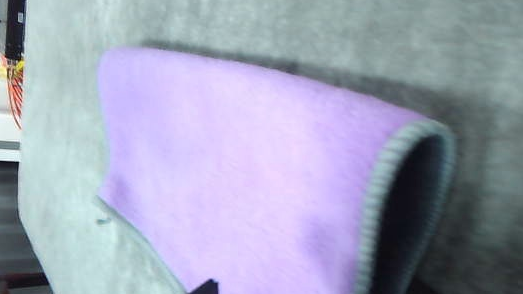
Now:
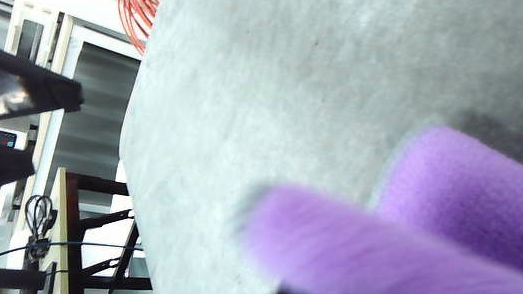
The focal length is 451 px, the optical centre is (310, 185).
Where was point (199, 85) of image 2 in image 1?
[51, 121]
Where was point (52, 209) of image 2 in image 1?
out of view
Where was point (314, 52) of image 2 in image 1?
[94, 54]
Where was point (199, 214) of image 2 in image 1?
[66, 210]
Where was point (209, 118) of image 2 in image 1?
[59, 139]
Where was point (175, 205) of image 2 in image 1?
[54, 218]
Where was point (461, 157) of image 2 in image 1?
[119, 54]
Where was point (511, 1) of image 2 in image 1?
out of view
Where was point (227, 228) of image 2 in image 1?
[79, 202]
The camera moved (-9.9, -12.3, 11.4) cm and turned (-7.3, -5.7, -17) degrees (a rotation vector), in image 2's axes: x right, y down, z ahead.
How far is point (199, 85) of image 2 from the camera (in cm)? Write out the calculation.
Match in image 1: (51, 121)
Lens distortion: small
Without the rotation = (51, 121) rotated by (7.3, 5.7, 17) degrees = (136, 0)
Disparity in y = 0 − 85 = -85 px
Pixels from centre = 0 − 185 = -185 px
Depth = (focal length × move down − pixels from centre × move ahead) / disparity = (451 × (-12.3) − (-185) × 11.4) / (-85) = (-5547.3 − (-2109)) / (-85) = -3438.3 / (-85) = 40.5 cm
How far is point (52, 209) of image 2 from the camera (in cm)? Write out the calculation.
Match in image 1: out of view, so can't triangulate
Estimated depth ≈ 114.1 cm
